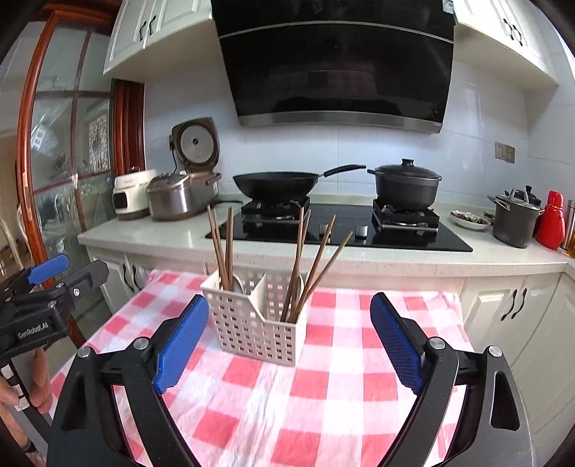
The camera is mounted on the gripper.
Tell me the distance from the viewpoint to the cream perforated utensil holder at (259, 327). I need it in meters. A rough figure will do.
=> 0.31
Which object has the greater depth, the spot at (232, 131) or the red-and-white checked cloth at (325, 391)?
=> spot at (232, 131)
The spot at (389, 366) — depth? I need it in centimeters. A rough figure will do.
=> 31
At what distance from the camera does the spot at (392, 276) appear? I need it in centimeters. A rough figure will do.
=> 50
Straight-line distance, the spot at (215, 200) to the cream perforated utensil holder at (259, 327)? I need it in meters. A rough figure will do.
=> 0.80
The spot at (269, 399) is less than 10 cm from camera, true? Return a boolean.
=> false
